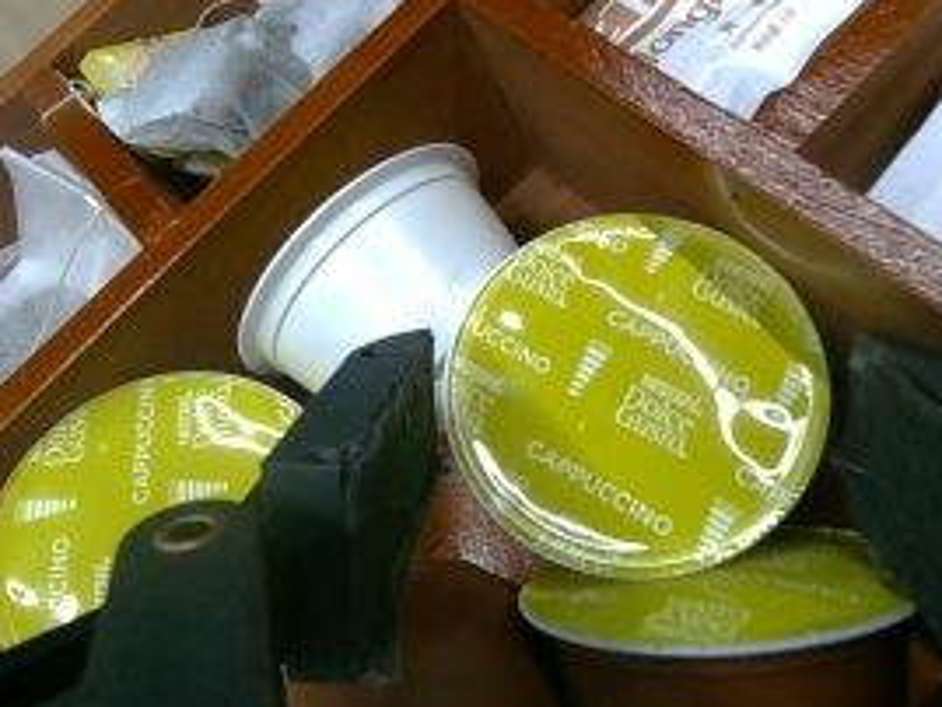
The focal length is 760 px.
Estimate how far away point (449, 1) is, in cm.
12.3
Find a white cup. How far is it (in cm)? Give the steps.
Pixel: (379, 271)
Opposite edges: (300, 227), (461, 318)
Size in pixels = √((461 - 300)² + (318 - 227)²) = 185 px
Physical size ≈ 2.7 cm
Depth = focal length × physical size / size in pixels = 760 × 2.7 / 185 = 11.1 cm
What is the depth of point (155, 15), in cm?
15.4
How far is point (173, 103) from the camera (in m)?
0.127
